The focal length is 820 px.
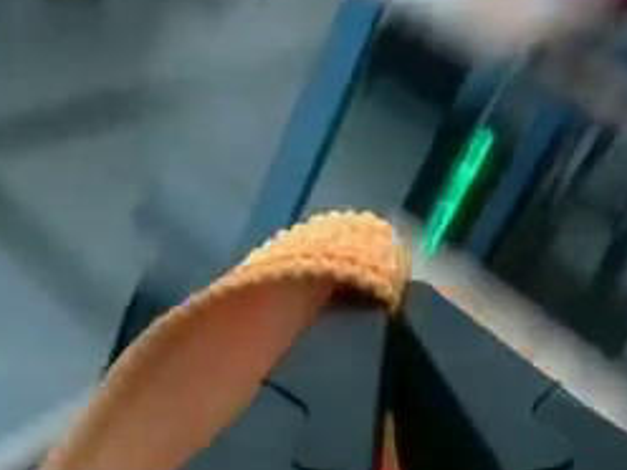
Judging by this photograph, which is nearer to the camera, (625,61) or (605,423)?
(605,423)

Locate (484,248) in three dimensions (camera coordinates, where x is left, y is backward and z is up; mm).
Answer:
(-403, -1943, -30)

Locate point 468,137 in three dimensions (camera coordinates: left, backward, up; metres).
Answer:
(-0.388, -2.034, 0.245)

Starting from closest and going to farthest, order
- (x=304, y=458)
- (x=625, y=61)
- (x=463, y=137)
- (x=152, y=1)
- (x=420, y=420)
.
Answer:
(x=304, y=458) → (x=420, y=420) → (x=625, y=61) → (x=463, y=137) → (x=152, y=1)

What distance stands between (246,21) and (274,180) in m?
1.81

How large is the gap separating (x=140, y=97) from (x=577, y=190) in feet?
4.75

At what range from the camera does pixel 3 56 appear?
2590 mm

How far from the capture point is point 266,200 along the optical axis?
192.9cm

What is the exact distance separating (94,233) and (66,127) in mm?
489

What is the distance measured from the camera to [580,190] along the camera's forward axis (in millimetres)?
2565

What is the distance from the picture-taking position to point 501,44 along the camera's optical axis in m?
1.28

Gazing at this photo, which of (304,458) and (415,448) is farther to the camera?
(415,448)

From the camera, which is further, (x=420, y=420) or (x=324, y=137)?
(x=324, y=137)

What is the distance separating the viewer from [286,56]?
336.4cm

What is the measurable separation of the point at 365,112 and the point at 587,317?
1.21m

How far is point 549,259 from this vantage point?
2.52 m

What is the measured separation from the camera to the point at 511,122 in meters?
1.86

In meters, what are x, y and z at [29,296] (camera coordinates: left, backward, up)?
(0.627, -1.817, -0.134)

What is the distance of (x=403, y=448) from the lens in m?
0.09

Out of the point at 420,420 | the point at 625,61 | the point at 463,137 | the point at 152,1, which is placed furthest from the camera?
the point at 152,1

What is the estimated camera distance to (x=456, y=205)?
6.645 ft

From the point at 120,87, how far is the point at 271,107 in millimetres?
558

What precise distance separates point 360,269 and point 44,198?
7.009 feet
